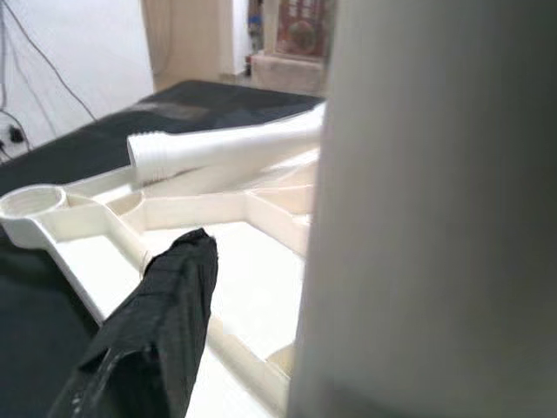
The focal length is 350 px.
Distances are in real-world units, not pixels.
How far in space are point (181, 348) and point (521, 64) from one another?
0.075 m

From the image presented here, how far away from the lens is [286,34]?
0.932 meters

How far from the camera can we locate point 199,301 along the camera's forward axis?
0.081 m

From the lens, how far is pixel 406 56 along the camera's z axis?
0.199ft

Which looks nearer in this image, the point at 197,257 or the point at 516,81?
the point at 516,81

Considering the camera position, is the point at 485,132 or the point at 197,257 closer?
the point at 485,132

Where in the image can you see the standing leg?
[435, 210]

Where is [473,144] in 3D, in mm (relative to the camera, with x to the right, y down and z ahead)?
(31, -10, 56)

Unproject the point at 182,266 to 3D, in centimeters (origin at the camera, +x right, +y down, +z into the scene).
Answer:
(-2.3, 1.4, 8.1)

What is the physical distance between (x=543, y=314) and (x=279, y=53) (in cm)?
99.7

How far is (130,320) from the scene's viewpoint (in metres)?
0.064

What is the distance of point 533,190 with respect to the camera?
0.053 m

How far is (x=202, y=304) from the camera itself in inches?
3.27

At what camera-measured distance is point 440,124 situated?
0.191 feet

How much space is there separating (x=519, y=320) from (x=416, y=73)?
45 millimetres

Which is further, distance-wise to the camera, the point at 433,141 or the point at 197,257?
the point at 197,257

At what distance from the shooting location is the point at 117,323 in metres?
0.064

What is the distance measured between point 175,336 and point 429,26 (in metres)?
0.071
